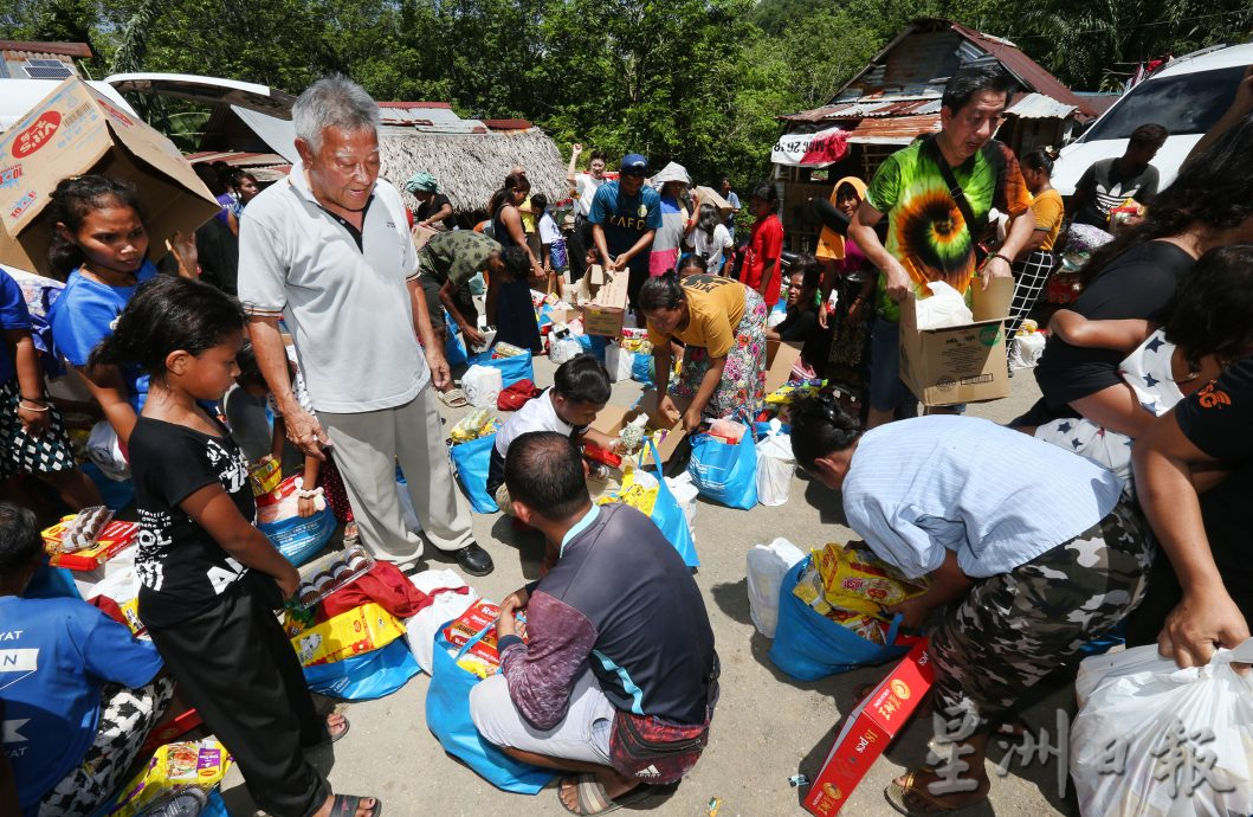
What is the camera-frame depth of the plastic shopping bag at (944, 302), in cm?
277.0
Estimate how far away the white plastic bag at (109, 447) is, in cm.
342.0
